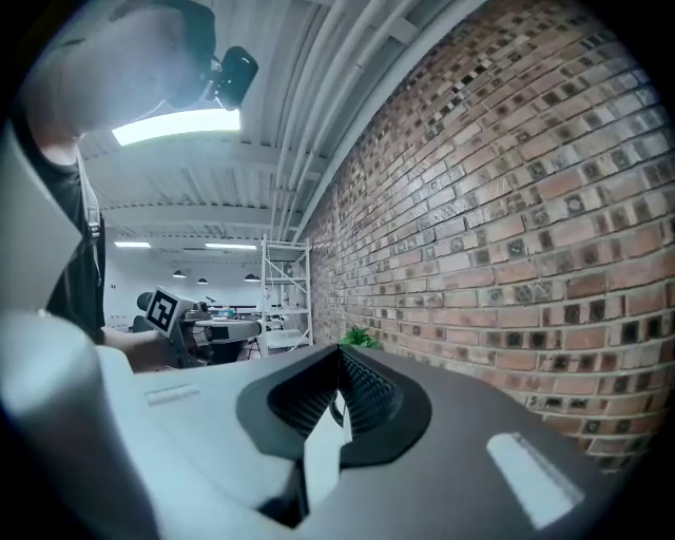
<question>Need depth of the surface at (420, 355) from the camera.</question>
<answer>1.8 feet</answer>
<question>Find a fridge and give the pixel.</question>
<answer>This image doesn't seem to have a fridge in it.</answer>
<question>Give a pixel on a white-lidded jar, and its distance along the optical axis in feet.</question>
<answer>I don't see a white-lidded jar.</answer>
